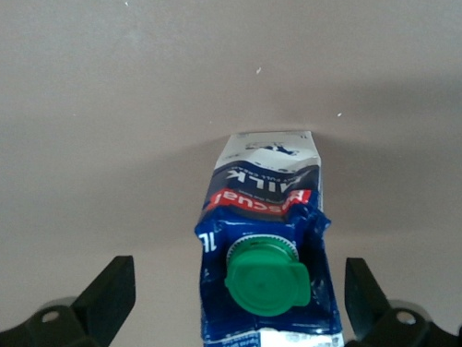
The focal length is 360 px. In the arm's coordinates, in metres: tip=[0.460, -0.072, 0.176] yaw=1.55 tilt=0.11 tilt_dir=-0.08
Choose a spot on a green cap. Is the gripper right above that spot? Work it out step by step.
Green cap: at (268, 281)
Where the gripper would land: (239, 278)
Offset right in the picture ≈ 0.014 m
Offset up in the picture ≈ 0.010 m
Picture right, in the arm's axes = (cos(yaw), sin(yaw)) = (cos(1.55), sin(1.55)) = (0.021, 1.000)
Picture up, in the arm's axes = (-sin(yaw), cos(yaw)) = (-1.000, 0.021)
Move = offset right × picture right + offset up × picture up = 0.014 × (0.021, 1.000) + 0.010 × (-1.000, 0.021) = (-0.010, 0.014) m
Goal = tip + move = (0.460, -0.072) + (-0.010, 0.014) = (0.450, -0.058) m
Distance to move = √((-0.010)² + 0.014²) = 0.017 m
Lined up (within 0.02 m)? 0.017 < 0.02, so yes
